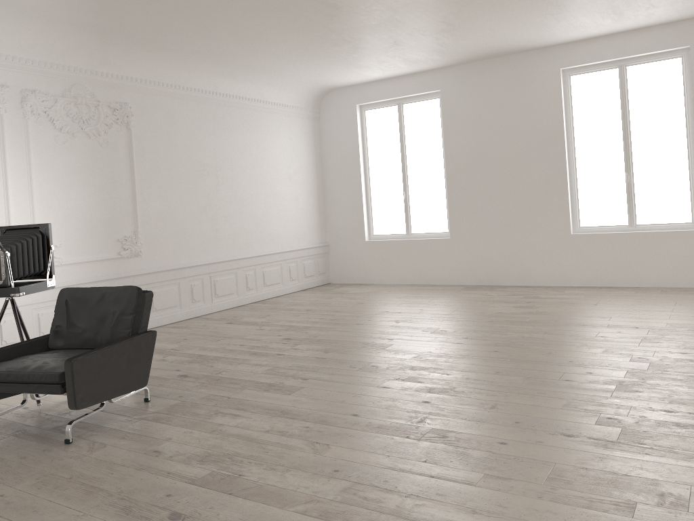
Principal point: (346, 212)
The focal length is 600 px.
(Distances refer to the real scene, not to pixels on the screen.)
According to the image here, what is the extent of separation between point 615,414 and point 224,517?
8.45 ft

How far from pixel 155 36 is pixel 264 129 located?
3201 millimetres

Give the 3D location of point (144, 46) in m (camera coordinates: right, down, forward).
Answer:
(-2.70, -2.21, 7.97)

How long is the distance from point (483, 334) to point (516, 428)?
8.96 feet

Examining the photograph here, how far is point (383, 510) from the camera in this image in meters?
2.90

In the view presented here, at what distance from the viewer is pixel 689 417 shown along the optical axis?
12.5ft

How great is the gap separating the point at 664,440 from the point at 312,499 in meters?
2.07

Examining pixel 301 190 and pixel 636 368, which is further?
pixel 301 190

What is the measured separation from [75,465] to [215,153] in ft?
20.8

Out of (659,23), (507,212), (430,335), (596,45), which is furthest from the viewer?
(507,212)

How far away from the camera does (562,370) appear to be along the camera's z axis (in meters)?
5.00

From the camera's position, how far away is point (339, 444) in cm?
376

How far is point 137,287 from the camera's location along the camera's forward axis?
4.86m

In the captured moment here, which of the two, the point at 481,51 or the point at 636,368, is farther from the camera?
the point at 481,51

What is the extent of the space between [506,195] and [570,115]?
161 cm

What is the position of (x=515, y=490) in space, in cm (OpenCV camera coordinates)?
(85, 140, 301)

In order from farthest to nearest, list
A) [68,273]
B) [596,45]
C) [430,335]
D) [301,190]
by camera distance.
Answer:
1. [301,190]
2. [596,45]
3. [68,273]
4. [430,335]

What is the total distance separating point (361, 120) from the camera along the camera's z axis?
459 inches

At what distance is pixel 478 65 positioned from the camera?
33.4 ft

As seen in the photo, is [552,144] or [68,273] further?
[552,144]

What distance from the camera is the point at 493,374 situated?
5039mm

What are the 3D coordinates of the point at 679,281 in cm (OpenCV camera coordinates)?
(483, 100, 871)

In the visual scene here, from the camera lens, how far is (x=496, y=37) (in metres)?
8.77
